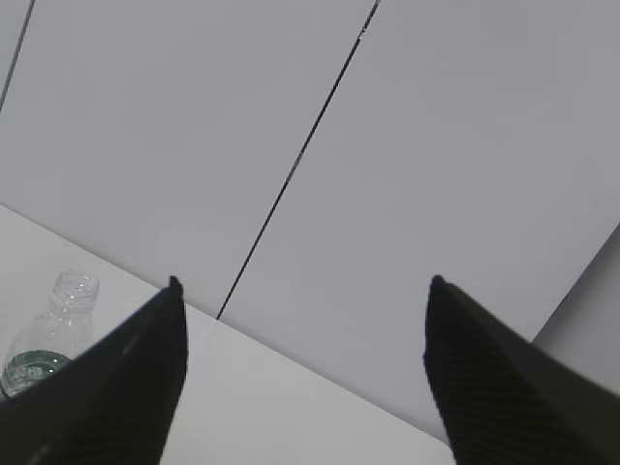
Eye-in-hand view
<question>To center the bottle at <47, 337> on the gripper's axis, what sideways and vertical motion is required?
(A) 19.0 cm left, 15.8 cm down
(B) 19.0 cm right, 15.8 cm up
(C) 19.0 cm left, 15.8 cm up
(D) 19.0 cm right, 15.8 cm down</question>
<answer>(A) 19.0 cm left, 15.8 cm down</answer>
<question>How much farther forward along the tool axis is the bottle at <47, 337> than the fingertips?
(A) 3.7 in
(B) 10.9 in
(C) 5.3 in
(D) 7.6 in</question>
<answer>(D) 7.6 in</answer>
